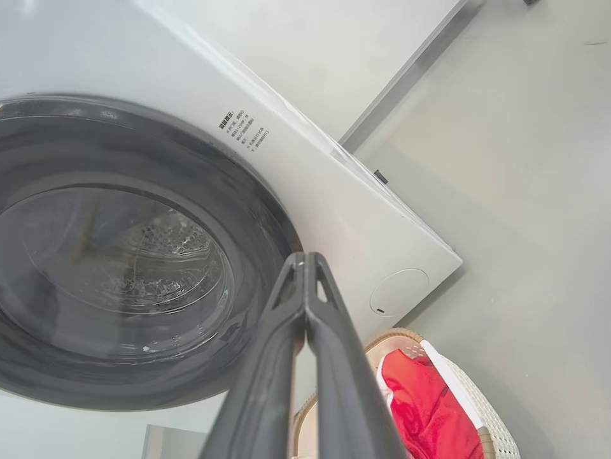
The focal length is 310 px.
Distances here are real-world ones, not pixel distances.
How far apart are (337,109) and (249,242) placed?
0.749m

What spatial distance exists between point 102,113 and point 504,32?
98.7 centimetres

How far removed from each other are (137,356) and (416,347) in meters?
0.442

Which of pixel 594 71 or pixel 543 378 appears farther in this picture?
pixel 594 71

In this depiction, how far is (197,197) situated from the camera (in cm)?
38.1

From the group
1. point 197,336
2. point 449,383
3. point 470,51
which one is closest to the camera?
point 449,383

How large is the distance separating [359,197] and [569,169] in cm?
39.7

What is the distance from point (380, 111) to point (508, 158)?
56.6cm

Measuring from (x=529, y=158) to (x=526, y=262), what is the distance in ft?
0.743

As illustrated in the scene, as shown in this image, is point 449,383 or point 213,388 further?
point 213,388

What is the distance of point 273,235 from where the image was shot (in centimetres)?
41.1

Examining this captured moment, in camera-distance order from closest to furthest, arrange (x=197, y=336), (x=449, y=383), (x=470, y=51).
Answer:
1. (x=449, y=383)
2. (x=197, y=336)
3. (x=470, y=51)

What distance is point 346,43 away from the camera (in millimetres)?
927

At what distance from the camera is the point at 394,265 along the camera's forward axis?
515mm

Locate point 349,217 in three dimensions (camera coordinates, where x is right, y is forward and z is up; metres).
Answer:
(0.063, 0.450, 0.017)

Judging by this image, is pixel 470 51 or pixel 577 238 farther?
pixel 470 51

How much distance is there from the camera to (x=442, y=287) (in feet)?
1.974

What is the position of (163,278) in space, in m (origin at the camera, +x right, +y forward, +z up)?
(-0.216, 0.482, -0.075)

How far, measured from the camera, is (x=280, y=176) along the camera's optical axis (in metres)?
0.397

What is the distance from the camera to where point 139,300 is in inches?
19.36

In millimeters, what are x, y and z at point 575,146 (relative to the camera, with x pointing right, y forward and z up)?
(478, 534, 147)

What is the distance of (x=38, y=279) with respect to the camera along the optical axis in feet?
1.403

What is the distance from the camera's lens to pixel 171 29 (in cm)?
30.9
